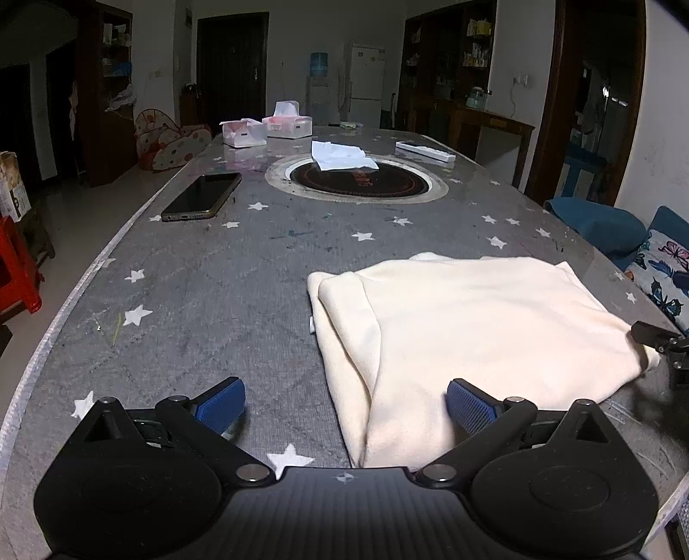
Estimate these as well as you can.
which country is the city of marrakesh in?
marrakesh is in morocco.
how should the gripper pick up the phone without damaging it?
grip it gently by its side edges and avoid pressing hard on the screen.
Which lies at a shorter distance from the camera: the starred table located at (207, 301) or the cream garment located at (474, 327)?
the cream garment
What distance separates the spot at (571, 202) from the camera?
roughly 42.6 in
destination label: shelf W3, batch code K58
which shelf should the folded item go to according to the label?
the label says it should go to shelf W3.
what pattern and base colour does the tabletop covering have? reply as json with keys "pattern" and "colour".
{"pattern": "stars", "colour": "grey"}
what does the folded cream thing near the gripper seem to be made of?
soft fabric
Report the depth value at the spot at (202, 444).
roughly 2.7 in
